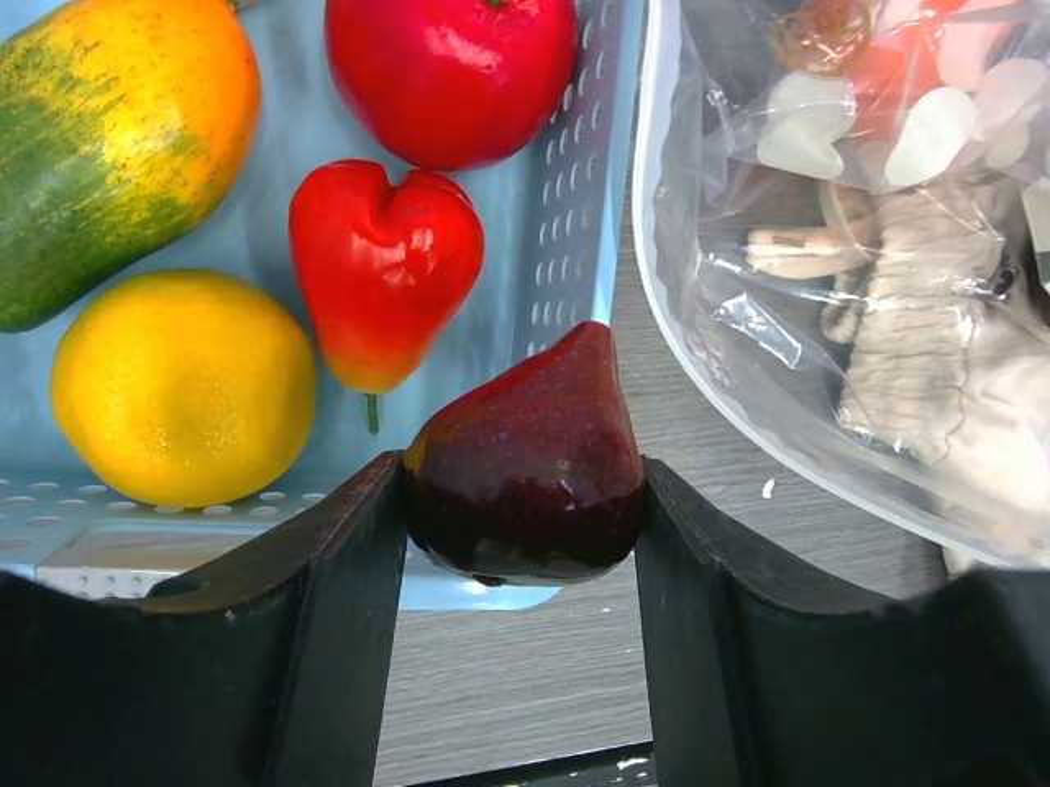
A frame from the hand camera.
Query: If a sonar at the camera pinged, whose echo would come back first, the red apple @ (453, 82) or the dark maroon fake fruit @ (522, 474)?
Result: The dark maroon fake fruit
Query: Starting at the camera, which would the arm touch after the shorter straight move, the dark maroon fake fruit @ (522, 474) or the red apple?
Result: The dark maroon fake fruit
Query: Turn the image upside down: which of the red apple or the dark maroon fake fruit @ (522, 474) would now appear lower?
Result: The red apple
